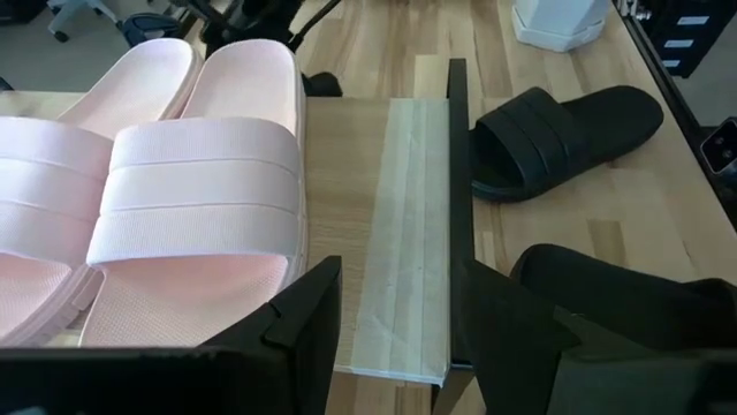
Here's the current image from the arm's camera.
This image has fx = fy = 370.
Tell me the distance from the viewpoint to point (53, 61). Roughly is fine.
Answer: approx. 92 inches
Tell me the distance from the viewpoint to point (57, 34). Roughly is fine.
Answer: approx. 99 inches
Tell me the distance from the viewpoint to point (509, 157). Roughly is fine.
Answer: approx. 16 inches
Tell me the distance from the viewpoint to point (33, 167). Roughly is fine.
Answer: approx. 8 inches
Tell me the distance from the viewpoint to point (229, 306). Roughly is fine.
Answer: approx. 7 inches
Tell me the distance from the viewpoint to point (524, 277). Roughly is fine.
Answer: approx. 12 inches
